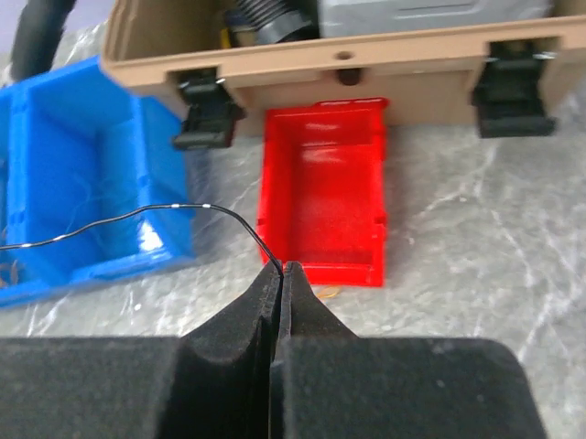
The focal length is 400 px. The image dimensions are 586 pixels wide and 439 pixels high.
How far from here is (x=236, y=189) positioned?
0.491 metres

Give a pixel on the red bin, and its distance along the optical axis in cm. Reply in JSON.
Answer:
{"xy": [324, 197], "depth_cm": 46.1}

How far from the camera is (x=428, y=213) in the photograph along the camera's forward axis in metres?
0.432

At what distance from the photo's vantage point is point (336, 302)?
1.409 ft

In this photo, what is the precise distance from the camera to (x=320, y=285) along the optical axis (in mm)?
437

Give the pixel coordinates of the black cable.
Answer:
[132,213]

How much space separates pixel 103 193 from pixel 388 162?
37.0 cm

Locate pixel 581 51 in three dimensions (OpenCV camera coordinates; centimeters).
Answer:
(20.4, -11.8, 27.4)

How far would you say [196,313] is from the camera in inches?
18.16

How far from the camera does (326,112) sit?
0.405 metres

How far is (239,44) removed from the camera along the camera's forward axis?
534 millimetres

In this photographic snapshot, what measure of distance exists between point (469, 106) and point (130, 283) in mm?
433

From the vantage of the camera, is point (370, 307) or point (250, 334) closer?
point (250, 334)

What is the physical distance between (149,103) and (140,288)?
0.718ft

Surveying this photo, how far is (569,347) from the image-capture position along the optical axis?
371 millimetres

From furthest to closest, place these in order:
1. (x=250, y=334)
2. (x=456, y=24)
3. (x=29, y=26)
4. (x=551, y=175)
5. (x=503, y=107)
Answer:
1. (x=29, y=26)
2. (x=551, y=175)
3. (x=456, y=24)
4. (x=503, y=107)
5. (x=250, y=334)

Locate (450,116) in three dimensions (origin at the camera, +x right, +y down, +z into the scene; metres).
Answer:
(0.168, -0.110, 0.420)

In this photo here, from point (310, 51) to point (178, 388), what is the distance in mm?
317

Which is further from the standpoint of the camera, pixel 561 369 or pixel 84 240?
pixel 84 240
